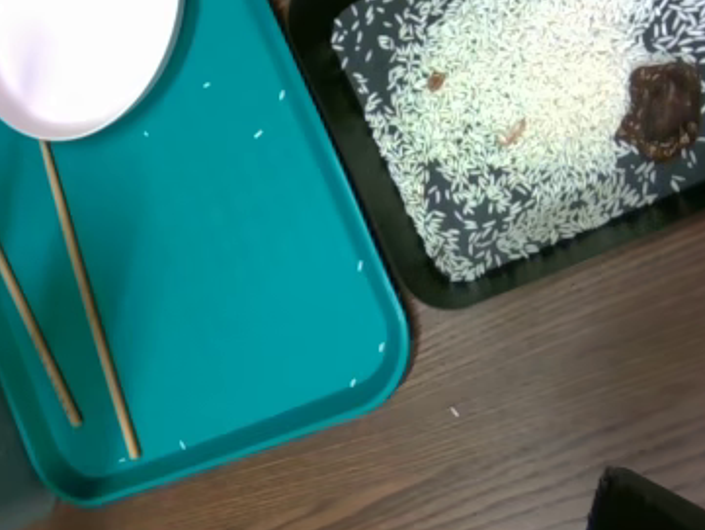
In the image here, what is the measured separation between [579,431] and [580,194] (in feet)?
0.403

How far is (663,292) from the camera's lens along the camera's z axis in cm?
32.7

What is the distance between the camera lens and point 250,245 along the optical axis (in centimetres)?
38.6

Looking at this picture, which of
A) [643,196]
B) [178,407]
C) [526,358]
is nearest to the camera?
[643,196]

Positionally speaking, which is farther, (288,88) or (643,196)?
(288,88)

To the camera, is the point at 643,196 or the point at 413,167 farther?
the point at 413,167

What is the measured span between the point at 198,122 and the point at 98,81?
7.9 cm

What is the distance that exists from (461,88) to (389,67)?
0.041 metres

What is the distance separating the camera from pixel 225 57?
1.245 ft

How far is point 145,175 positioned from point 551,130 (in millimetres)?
246

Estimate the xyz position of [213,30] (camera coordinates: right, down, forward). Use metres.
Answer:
(-0.085, -0.143, 0.380)

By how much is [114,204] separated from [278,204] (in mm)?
120

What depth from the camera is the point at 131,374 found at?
42.1 centimetres

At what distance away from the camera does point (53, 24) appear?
0.411 metres

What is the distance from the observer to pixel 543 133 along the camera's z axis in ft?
1.089

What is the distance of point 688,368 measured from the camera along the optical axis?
327 mm

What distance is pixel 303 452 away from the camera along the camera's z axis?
0.394 m

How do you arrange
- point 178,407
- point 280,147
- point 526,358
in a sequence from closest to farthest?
point 526,358
point 280,147
point 178,407

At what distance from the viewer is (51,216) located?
42.9 cm

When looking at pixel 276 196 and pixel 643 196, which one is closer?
pixel 643 196

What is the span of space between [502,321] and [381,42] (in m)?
0.166

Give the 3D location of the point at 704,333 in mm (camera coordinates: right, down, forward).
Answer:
(168, 33, 323)

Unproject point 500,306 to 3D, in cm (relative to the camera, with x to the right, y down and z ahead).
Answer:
(7.8, 2.2, 35.0)
